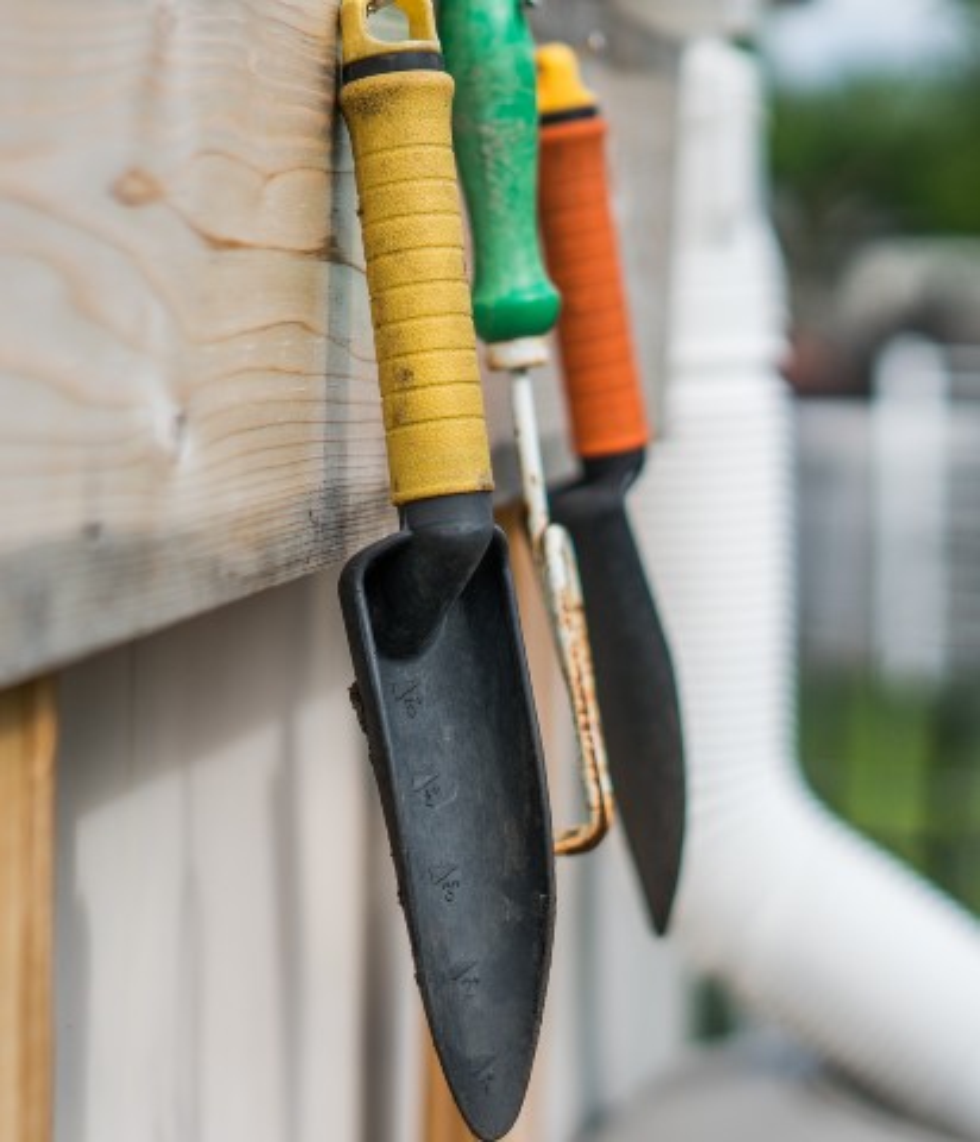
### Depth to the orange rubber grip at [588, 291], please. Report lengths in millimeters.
1036 millimeters

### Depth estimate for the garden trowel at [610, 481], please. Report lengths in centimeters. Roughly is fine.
104 centimeters

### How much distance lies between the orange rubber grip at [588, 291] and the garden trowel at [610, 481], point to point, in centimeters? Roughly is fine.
7 centimeters

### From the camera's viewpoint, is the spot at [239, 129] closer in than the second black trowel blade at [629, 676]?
yes

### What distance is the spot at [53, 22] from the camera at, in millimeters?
751 millimeters

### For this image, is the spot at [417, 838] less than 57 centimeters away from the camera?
no

